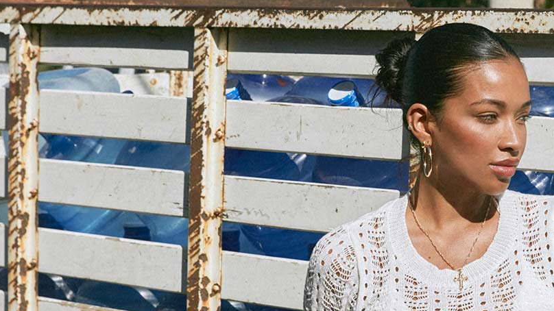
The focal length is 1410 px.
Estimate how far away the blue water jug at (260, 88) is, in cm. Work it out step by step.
Endpoints: (227, 87), (292, 87)
True span ≈ 16.2 cm
Span in the image = 292 − 227 = 65 px
Depth = focal length × true span ÷ span in the image = 1410 × 16.2 ÷ 65 = 351.4 cm
